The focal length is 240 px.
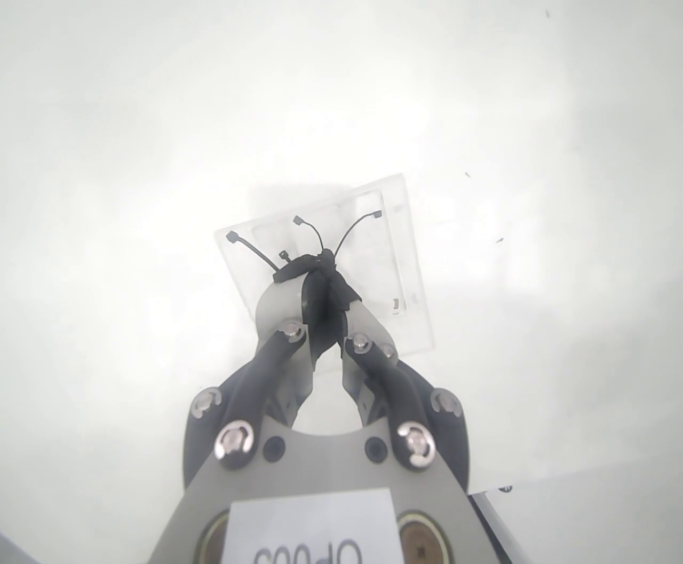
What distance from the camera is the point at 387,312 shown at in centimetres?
17.0

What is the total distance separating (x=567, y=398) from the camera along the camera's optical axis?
18.8 cm

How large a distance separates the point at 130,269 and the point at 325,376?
0.528 ft

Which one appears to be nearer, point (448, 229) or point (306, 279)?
point (306, 279)

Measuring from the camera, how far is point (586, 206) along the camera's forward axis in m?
0.15

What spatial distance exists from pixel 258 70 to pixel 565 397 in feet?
1.03

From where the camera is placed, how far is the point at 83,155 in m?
0.15

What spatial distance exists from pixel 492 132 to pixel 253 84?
0.14m

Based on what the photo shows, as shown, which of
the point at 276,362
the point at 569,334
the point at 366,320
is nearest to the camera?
the point at 276,362

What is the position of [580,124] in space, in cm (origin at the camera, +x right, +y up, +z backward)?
(14.3, 8.8, -13.5)

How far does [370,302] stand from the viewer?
0.17m

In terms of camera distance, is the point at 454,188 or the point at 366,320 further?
the point at 454,188

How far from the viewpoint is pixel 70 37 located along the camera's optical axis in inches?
5.13

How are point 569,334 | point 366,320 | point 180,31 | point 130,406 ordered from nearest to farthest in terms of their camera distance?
point 366,320 < point 180,31 < point 569,334 < point 130,406

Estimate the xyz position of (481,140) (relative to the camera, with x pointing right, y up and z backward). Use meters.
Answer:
(0.089, 0.081, -0.138)

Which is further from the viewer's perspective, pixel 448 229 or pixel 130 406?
pixel 130 406

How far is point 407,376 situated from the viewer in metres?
0.08

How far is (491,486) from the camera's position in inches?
8.60

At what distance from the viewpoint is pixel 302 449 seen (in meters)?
0.06

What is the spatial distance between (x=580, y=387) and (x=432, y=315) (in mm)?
135

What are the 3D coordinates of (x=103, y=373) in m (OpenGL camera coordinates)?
(-0.182, -0.075, -0.192)

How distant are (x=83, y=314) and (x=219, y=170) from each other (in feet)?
0.50

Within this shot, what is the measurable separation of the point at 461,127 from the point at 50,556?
0.59 metres
